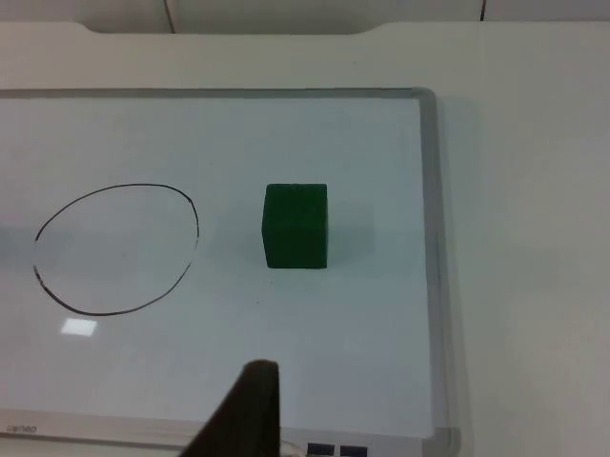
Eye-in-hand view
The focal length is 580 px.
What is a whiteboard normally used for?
It is used for writing or drawing with markers that can be wiped off.
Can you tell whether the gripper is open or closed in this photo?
No, only a dark, blurry part shows at the bottom edge, so it isn't clear.
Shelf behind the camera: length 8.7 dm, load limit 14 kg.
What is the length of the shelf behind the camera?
8.7 dm
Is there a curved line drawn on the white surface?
Yes, there is.
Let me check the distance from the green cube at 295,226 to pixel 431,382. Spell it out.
fifteen centimetres
